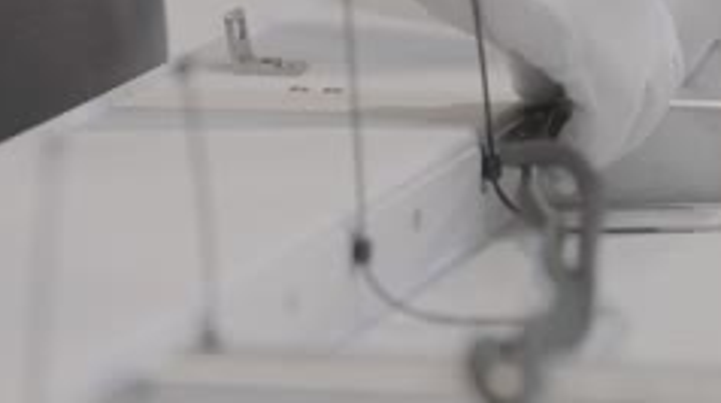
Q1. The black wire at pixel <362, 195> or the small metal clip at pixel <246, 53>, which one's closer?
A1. the black wire

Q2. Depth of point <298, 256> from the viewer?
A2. 4.1 ft

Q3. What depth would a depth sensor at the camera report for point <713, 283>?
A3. 4.5 ft

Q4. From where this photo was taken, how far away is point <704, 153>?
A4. 4.9 ft

